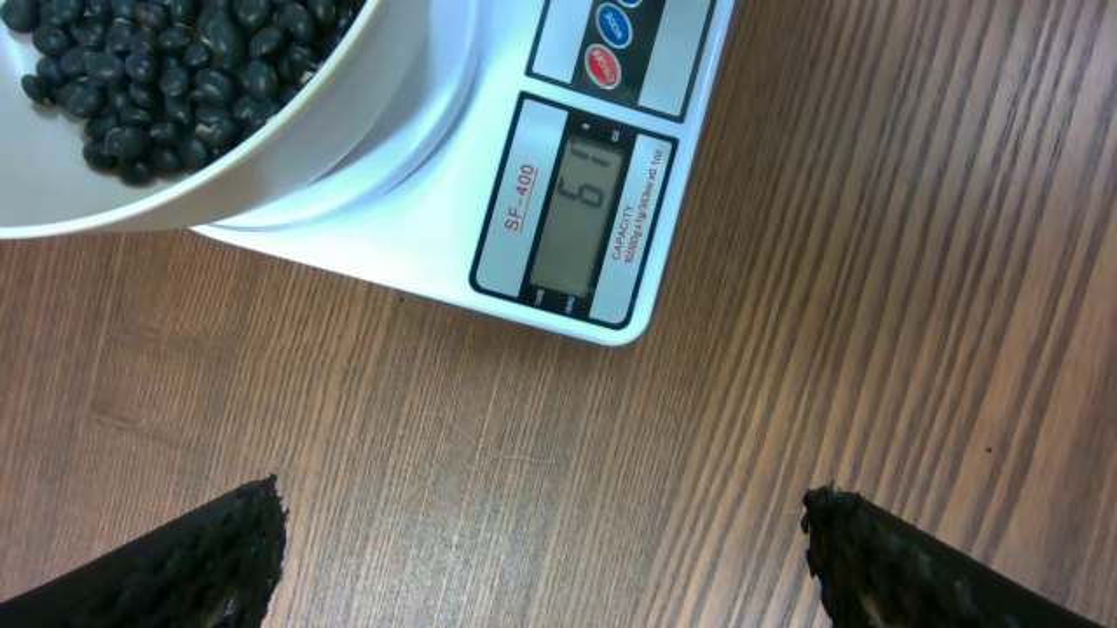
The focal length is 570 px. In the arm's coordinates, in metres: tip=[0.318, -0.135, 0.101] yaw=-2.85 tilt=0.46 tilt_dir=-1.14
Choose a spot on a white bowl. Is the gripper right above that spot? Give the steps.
White bowl: at (60, 199)
Where the gripper would land: (578, 408)
Error right in the picture: about -0.137 m
Error up in the picture: about 0.063 m
Picture right, in the arm's axes = (cos(yaw), sin(yaw)) = (cos(-2.85), sin(-2.85)) = (-0.958, -0.287)
Picture up, in the arm's axes = (-sin(yaw), cos(yaw)) = (0.287, -0.958)
Move = error right * picture right + error up * picture up = -0.137 * (-0.958, -0.287) + 0.063 * (0.287, -0.958) = (0.149, -0.021) m
Target = tip + move = (0.318, -0.135) + (0.149, -0.021) = (0.467, -0.156) m
Length of the move = sqrt(0.149^2 + (-0.021)^2) = 0.150 m
Lined up (within 0.02 m)? 0.150 >= 0.02, so no
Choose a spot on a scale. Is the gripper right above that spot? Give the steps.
Scale: at (498, 206)
Where the gripper would land: (578, 408)
Error right in the picture: about -0.026 m
Error up in the picture: about 0.069 m
Picture right, in the arm's axes = (cos(yaw), sin(yaw)) = (cos(-2.85), sin(-2.85)) = (-0.958, -0.287)
Picture up, in the arm's axes = (-sin(yaw), cos(yaw)) = (0.287, -0.958)
Move = error right * picture right + error up * picture up = -0.026 * (-0.958, -0.287) + 0.069 * (0.287, -0.958) = (0.045, -0.059) m
Target = tip + move = (0.318, -0.135) + (0.045, -0.059) = (0.363, -0.194) m
Length of the move = sqrt(0.045^2 + (-0.059)^2) = 0.074 m
Lined up (within 0.02 m)? 0.074 >= 0.02, so no
